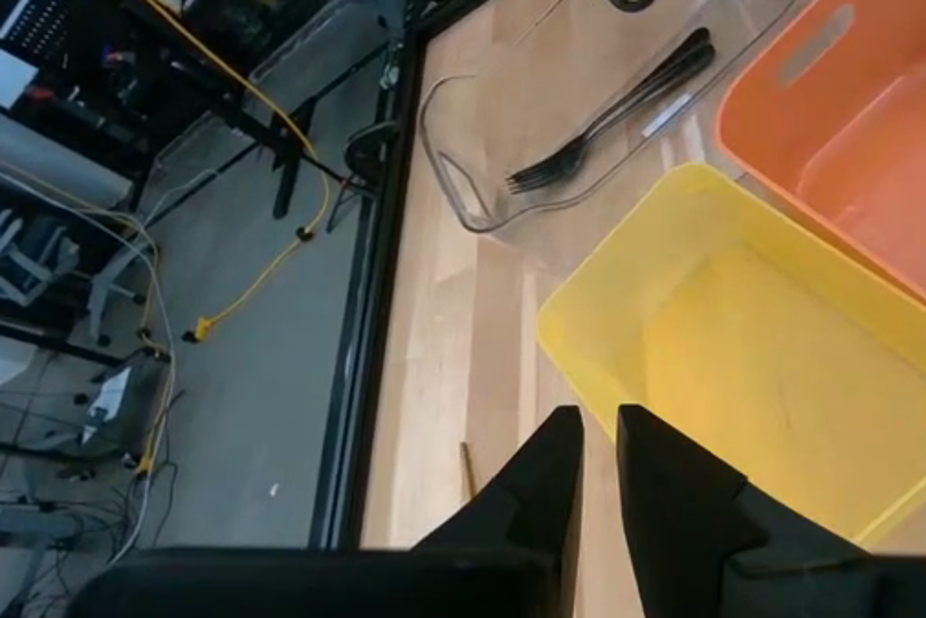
Q1. how far is the yellow tray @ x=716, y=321 in front of gripper along the direction its pointing
Answer in inches.
A1. 8.8

Q2. how much do we shift the wrist sideways to center the fingers on the thin black utensil @ x=692, y=55
Answer in inches.
A2. 3.8 right

Q3. What vertical offset, in the gripper frame, lies between the thin black utensil @ x=692, y=55 and the gripper's approach axis? Answer in inches.
A3. 3.6 up

Q4. how much further does the gripper need to advance to be level with the thin black utensil @ x=692, y=55
Answer in inches.
A4. 14.3

Q5. Could you tell me how far to the left or right the yellow tray is from the fingers? Answer in inches.
A5. 3.5 right

